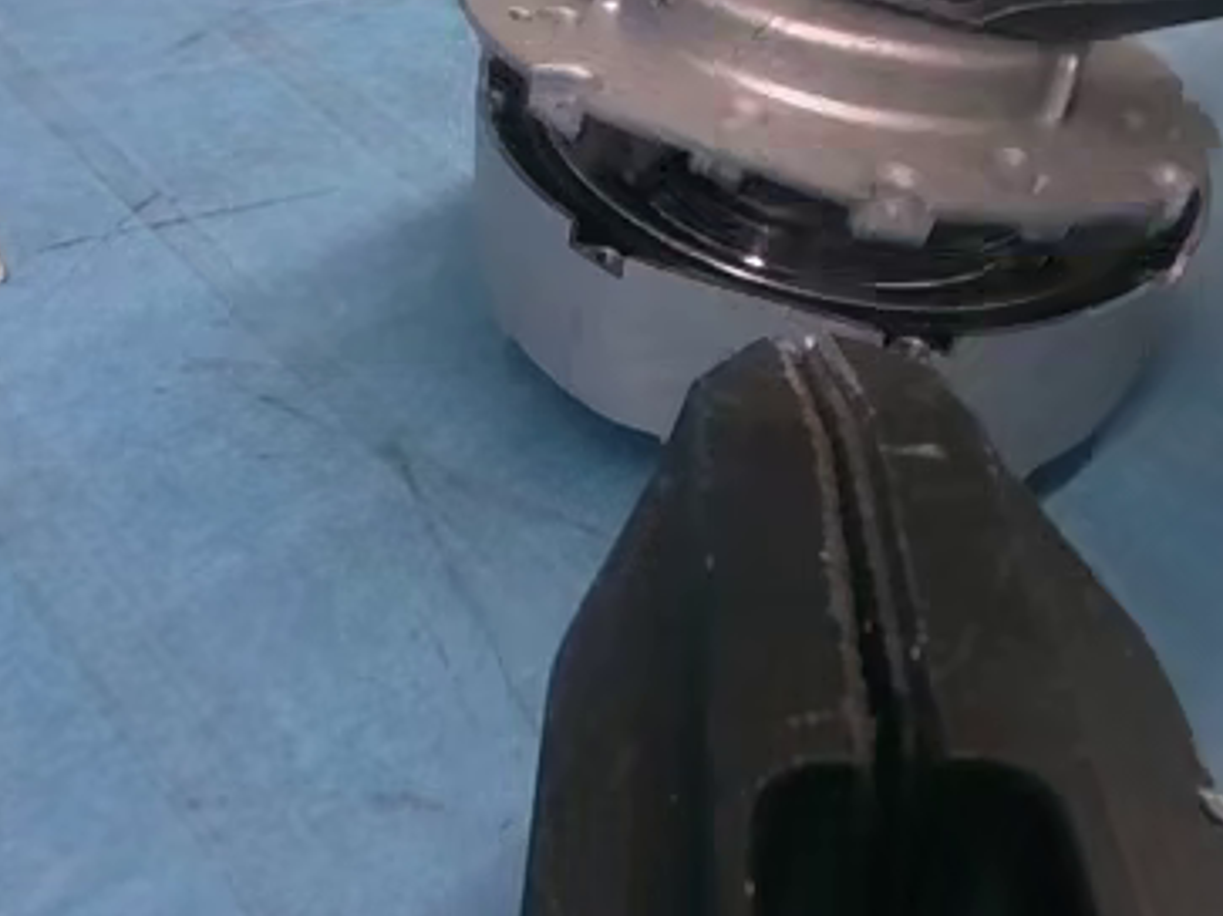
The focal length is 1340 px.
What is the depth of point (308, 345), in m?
0.17
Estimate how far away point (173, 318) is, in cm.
17.6
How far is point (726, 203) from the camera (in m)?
0.15
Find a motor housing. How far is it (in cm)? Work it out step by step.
Position in the image: (594, 301)
Edges: (472, 139), (1206, 219)
Apparent size = √((1206 − 472)² + (219 − 139)²) = 738 px
True size ≈ 8.9 cm
Depth = focal length × true size ÷ apparent size = 1340 × 8.9 ÷ 738 = 16.2 cm
